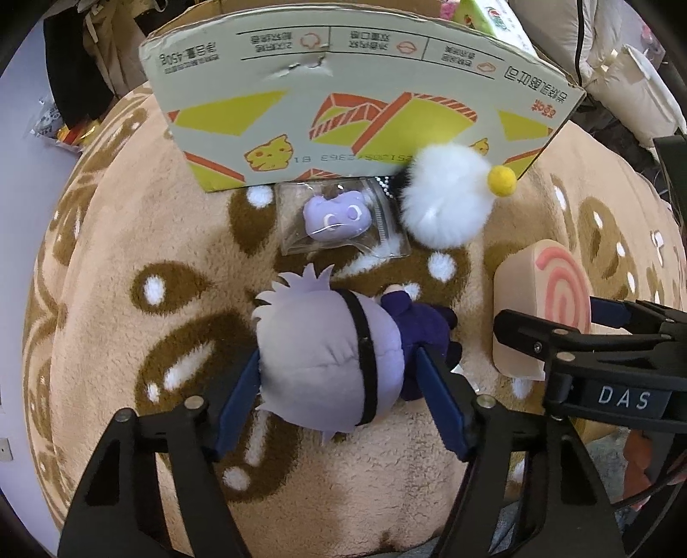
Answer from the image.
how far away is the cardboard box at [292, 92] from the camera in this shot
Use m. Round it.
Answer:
The depth is 0.10 m.
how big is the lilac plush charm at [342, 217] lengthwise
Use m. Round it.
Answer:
Probably 0.04 m.
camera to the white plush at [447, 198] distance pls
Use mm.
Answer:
About 119 mm from the camera.
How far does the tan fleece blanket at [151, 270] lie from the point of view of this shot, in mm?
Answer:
Looks like 140 mm.
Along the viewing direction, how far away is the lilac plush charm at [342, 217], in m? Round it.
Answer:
About 0.15 m from the camera.
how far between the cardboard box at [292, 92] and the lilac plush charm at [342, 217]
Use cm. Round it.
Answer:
Around 8 cm.
